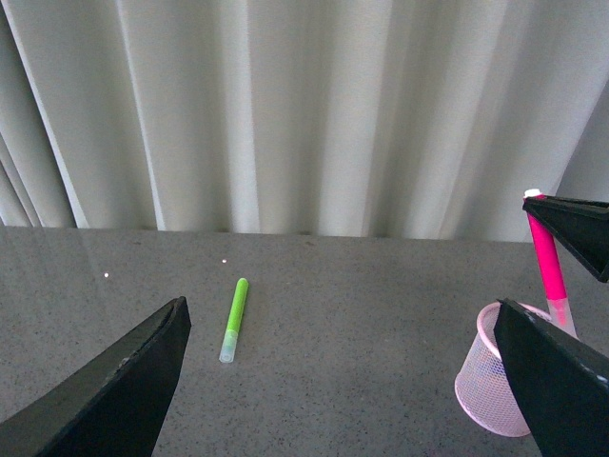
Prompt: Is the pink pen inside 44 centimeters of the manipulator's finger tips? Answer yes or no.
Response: yes

